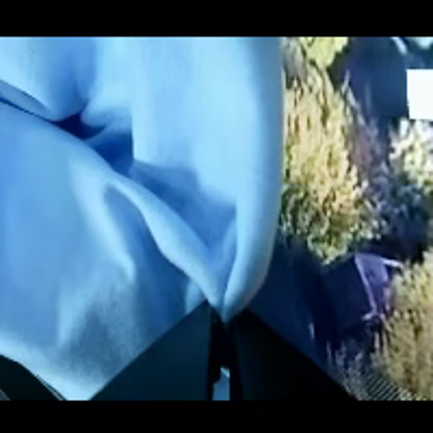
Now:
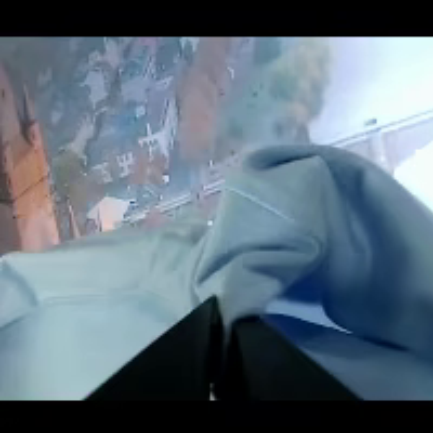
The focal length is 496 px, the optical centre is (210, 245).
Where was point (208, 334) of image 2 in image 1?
on the gripper
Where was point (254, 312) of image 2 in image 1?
on the gripper
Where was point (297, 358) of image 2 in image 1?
on the gripper
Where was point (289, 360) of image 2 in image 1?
on the gripper
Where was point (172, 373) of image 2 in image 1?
on the gripper
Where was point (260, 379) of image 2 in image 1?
on the gripper
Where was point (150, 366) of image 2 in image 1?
on the gripper
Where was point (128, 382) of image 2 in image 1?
on the gripper
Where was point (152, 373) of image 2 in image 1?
on the gripper
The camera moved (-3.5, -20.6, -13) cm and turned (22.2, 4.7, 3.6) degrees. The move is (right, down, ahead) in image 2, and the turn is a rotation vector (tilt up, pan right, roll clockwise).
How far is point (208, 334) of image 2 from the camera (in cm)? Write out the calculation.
Match in image 1: it moves with the camera, so can't triangulate
Estimated depth ≈ 13.4 cm
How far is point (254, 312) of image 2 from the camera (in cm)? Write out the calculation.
Match in image 1: it moves with the camera, so can't triangulate
Estimated depth ≈ 14.7 cm
